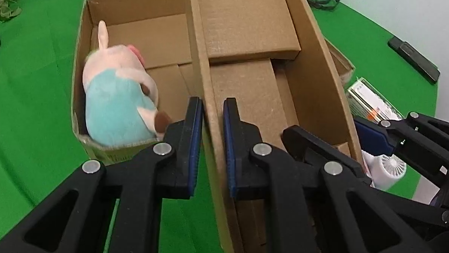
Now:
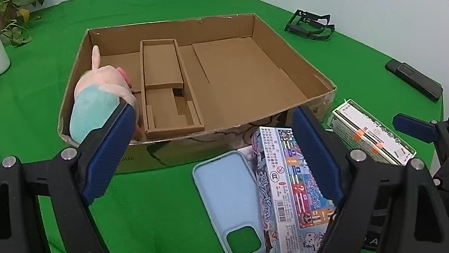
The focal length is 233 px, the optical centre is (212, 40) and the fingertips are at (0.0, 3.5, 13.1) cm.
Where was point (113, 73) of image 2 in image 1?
[127, 54]
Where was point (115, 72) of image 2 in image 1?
[129, 52]
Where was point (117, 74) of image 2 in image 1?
[130, 54]
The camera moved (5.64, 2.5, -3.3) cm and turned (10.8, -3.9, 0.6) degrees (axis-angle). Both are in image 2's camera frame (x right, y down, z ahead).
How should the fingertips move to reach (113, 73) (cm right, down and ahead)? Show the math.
Match in image 1: (127, 54)
Lens distortion: too large to triangulate
Depth ≈ 31.9 cm
Right of the camera ≈ -14.7 cm
Down from the camera ≈ 4.9 cm
From the fingertips = (right, down, depth) - fingertips = (-14.7, 4.9, 31.9) - (0.0, 3.5, 13.1) = (-14.7, 1.4, 18.8) cm
Between the fingers? no
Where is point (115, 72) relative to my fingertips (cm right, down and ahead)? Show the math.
Match in image 1: (129, 52)
Lens distortion: too large to triangulate
Depth ≈ 32.5 cm
Right of the camera ≈ -14.6 cm
Down from the camera ≈ 4.9 cm
From the fingertips = (right, down, depth) - fingertips = (-14.6, 4.9, 32.5) - (0.0, 3.5, 13.1) = (-14.6, 1.4, 19.4) cm
Between the fingers? no
